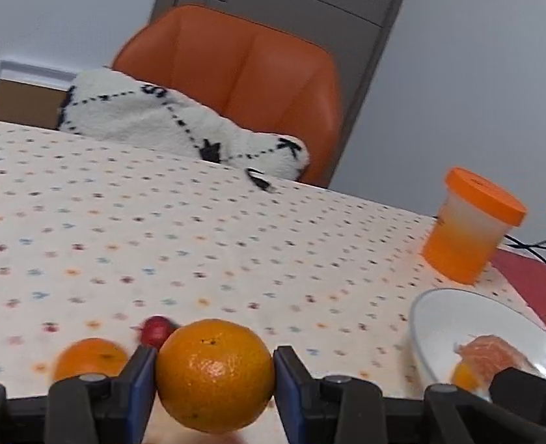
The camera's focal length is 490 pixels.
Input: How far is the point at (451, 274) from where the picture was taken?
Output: 51.4 centimetres
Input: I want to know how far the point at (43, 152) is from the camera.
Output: 42.9 centimetres
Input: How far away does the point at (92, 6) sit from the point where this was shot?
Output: 144.3 centimetres
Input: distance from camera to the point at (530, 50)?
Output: 113.1 centimetres
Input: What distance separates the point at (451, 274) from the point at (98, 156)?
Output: 39.8 centimetres
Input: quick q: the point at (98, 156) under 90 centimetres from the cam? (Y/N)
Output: Y
